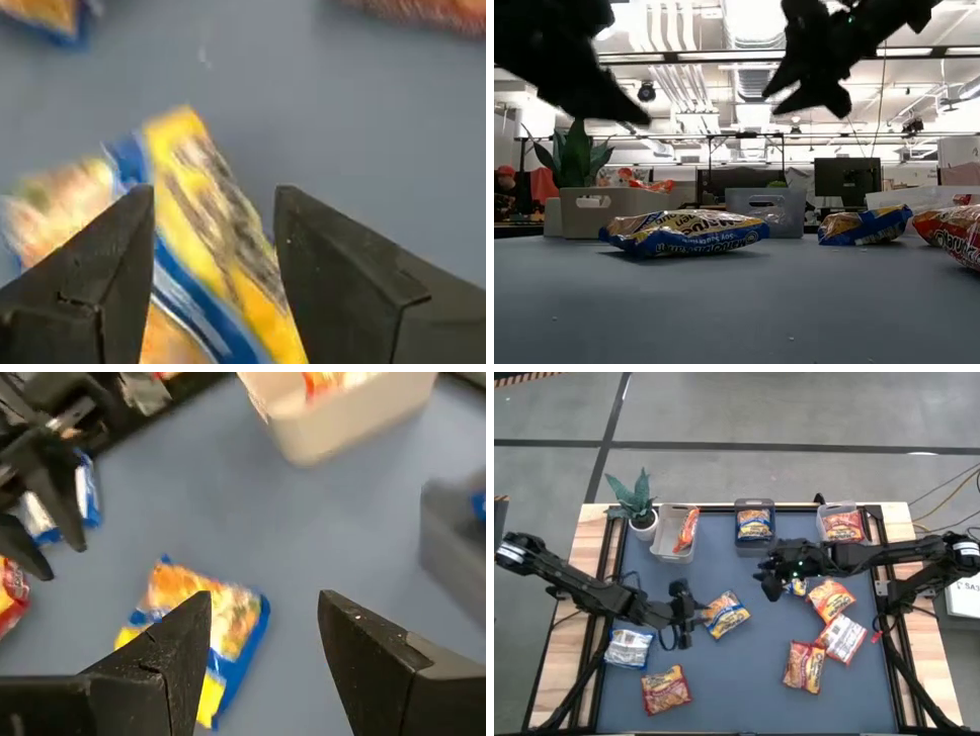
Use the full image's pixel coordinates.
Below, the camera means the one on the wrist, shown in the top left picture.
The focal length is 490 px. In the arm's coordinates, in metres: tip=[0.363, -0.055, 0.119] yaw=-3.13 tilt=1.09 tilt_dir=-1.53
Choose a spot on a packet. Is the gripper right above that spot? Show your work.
Packet: at (204, 252)
Where the gripper would land: (212, 345)
Error right in the picture ≈ -0.002 m
Error up in the picture ≈ 0.032 m
Picture right, in the arm's axes = (cos(yaw), sin(yaw)) = (cos(-3.13), sin(-3.13)) = (-1.000, -0.012)
Picture up, in the arm's axes = (-sin(yaw), cos(yaw)) = (0.012, -1.000)
Move = error right × picture right + error up × picture up = -0.002 × (-1.000, -0.012) + 0.032 × (0.012, -1.000) = (0.002, -0.032) m
New position = tip + move = (0.363, -0.055) + (0.002, -0.032) = (0.365, -0.087) m
Length of the move = √(0.002² + (-0.032)²) = 0.032 m
Lined up (within 0.02 m)? 0.032 ≥ 0.02, so no
